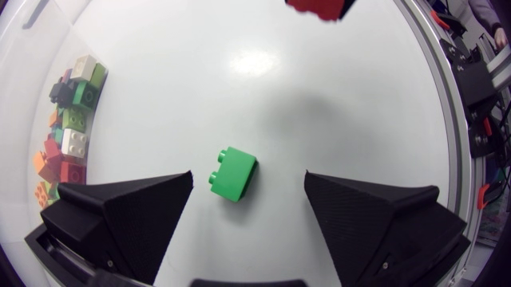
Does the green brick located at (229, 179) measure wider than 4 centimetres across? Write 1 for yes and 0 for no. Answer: 0
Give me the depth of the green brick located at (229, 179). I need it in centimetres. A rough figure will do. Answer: 11
